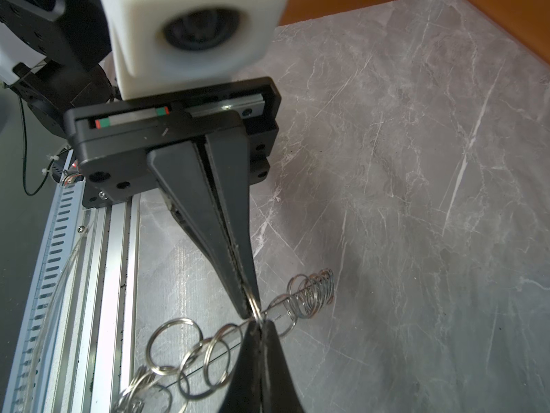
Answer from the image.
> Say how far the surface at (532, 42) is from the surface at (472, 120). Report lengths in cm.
26.7 cm
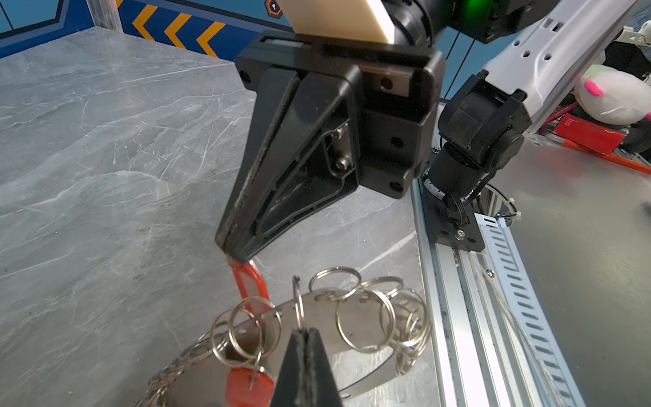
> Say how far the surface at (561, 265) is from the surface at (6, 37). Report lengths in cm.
95.3 cm
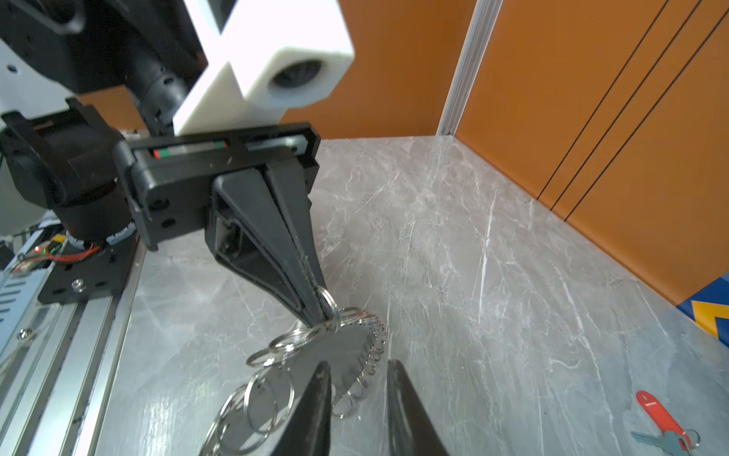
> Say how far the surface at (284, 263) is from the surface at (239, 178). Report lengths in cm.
4.2 cm
